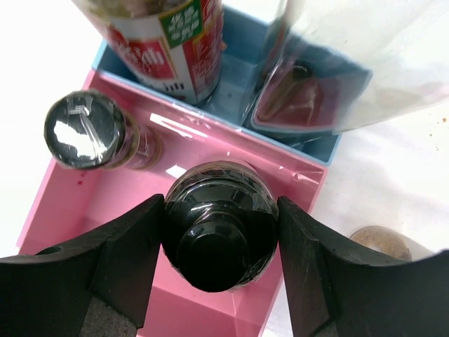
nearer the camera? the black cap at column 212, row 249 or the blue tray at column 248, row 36 The closer one is the black cap.
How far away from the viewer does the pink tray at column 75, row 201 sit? 21.2 centimetres, roughly.
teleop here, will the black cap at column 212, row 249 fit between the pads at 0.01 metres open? no
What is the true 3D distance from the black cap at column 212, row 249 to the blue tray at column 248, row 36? About 16.8 centimetres, straight-line.
